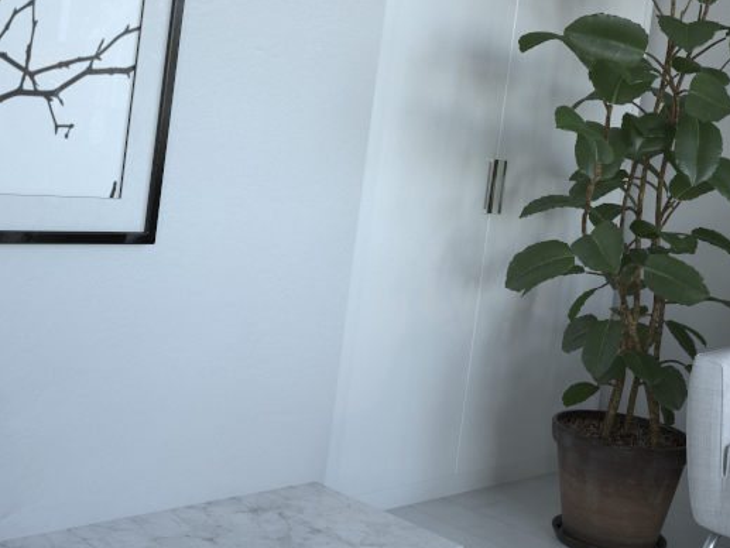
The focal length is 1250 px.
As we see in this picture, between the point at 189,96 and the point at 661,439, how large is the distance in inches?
54.6

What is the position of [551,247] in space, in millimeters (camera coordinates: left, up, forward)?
(-397, 56, 2669)

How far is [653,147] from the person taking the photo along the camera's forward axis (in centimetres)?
255

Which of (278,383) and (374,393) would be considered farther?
(374,393)

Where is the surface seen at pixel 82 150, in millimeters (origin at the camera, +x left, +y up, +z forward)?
(451, 198, 1997)

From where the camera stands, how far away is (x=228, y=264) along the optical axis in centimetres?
229

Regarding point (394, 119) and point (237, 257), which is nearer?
point (237, 257)

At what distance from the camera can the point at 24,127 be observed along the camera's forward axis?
1.91m

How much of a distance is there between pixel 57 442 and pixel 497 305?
51.1 inches

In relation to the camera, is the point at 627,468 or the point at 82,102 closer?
the point at 82,102

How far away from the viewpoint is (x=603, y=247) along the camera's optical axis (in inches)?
96.9

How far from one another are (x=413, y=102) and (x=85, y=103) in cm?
92

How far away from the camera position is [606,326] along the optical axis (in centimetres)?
267

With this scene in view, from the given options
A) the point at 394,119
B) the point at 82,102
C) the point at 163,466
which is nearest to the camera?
the point at 82,102

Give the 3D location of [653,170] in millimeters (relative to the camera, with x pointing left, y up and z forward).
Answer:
(-661, 238, 2851)

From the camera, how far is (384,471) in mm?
2882

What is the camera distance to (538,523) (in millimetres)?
2975

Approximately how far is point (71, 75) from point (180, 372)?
0.59m

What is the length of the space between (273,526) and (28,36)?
0.96 metres

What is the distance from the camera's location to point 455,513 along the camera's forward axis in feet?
9.74

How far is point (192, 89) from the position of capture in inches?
84.7

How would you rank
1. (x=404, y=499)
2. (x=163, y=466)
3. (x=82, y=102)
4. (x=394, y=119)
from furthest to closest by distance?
(x=404, y=499), (x=394, y=119), (x=163, y=466), (x=82, y=102)

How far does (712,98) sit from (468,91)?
618mm
